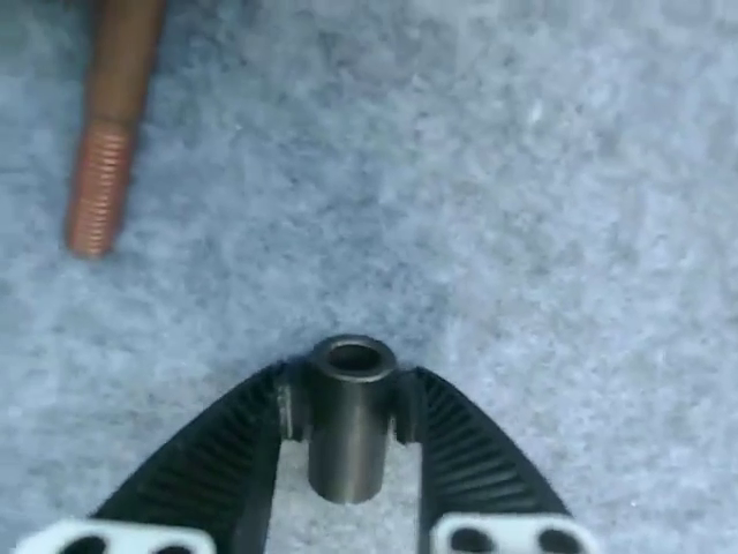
How far back from the lens is pixel (x=646, y=478) in inches? Reply in plain English. Answer: Pixel (x=646, y=478) sits about 5.2 in away.
How far back from the lens is the bolt seen at (x=111, y=128) in inches? Reply in plain English. Answer: The bolt seen at (x=111, y=128) sits about 3.5 in away.
How far back from the lens is the dark sleeve seen at (x=346, y=434) in inches? Reply in plain English. Answer: The dark sleeve seen at (x=346, y=434) sits about 4.2 in away.
How far back from the lens is pixel (x=251, y=23) in inches? Reply in plain English. Answer: Pixel (x=251, y=23) sits about 3.5 in away.
